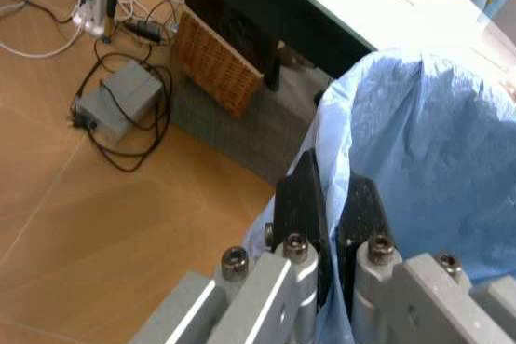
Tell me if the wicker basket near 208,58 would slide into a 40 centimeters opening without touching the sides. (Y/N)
Y.
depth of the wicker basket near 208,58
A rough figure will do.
99 centimeters.
